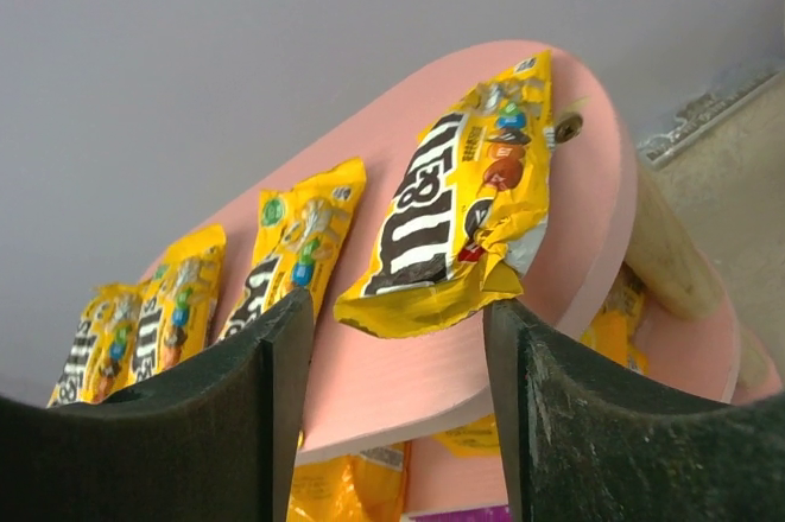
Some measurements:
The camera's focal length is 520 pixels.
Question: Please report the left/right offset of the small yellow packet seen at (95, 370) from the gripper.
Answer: 18.4 cm left

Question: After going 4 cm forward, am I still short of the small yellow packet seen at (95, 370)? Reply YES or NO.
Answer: YES

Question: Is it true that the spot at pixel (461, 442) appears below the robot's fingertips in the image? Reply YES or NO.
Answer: YES

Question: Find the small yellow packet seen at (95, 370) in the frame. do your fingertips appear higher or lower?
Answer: higher

